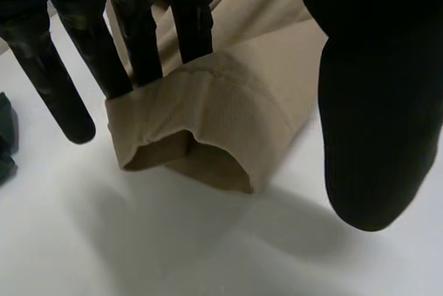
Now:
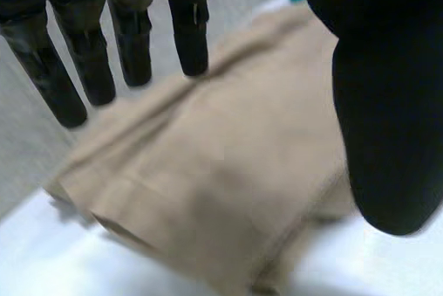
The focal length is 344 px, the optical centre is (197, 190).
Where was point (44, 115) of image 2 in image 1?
out of view
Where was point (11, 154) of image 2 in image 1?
out of view
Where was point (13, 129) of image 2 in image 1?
out of view
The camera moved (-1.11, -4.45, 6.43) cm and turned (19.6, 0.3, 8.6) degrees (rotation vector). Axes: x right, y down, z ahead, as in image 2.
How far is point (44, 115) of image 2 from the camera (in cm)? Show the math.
Match in image 1: out of view, so can't triangulate
Depth by eye ≈ 56.3 cm
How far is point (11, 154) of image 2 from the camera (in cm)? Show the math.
Match in image 1: out of view, so can't triangulate
Depth by eye ≈ 53.4 cm
